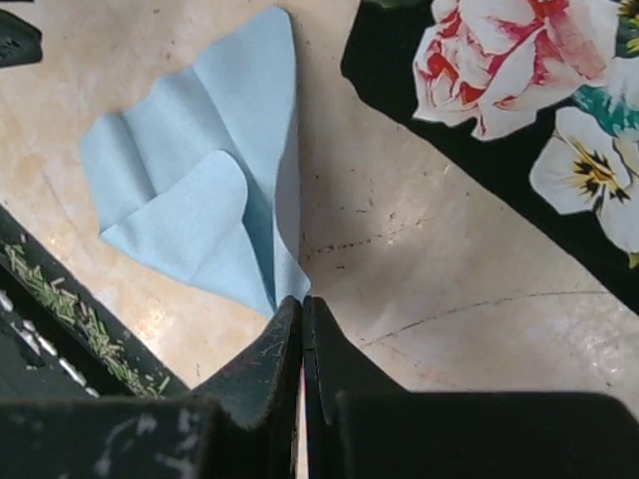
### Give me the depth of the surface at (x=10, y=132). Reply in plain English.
The surface at (x=10, y=132) has a depth from the camera of 9.9 in.

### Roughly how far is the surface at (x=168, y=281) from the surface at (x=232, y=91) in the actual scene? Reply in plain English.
The real-world distance between the surface at (x=168, y=281) and the surface at (x=232, y=91) is approximately 3.5 in.

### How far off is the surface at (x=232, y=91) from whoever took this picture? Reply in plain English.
The estimated depth of the surface at (x=232, y=91) from the camera is 7.8 in.

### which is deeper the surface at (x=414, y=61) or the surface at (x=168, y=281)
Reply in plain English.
Looking at the surface at (x=414, y=61) and the surface at (x=168, y=281), the one further back is the surface at (x=168, y=281).

